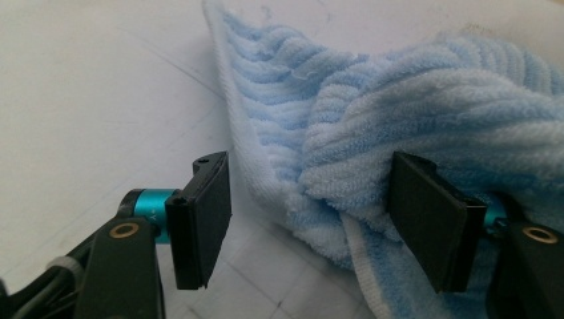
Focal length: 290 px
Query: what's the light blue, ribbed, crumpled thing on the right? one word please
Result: towel
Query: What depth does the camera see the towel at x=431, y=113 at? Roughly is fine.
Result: around 9 centimetres
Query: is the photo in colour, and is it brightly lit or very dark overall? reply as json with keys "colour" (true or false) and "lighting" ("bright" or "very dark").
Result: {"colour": true, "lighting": "bright"}
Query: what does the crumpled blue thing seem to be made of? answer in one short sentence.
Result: it seems to be made of soft, fluffy terry cloth.
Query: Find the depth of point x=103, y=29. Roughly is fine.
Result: around 18 centimetres
